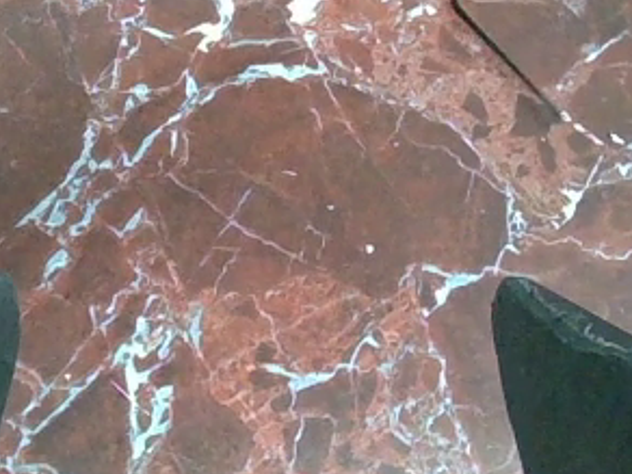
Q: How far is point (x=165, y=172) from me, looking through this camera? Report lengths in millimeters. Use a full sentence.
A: The distance between the lens and point (x=165, y=172) is 349 millimeters.
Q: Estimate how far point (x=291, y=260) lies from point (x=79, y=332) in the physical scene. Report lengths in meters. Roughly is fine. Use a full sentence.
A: The estimated distance from point (x=291, y=260) to point (x=79, y=332) is 0.09 meters.
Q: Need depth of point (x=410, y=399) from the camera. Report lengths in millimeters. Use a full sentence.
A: Point (x=410, y=399) sits 359 millimeters from the camera.
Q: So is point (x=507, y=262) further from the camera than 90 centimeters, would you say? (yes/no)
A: No.
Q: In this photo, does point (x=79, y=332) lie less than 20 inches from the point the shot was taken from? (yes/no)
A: Yes.
